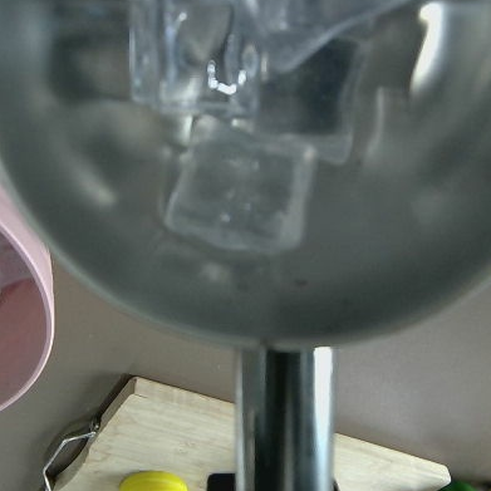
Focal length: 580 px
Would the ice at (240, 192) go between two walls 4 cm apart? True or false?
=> true
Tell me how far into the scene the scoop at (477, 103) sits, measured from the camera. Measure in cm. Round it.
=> 15
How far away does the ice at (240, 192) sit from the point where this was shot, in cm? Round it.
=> 13
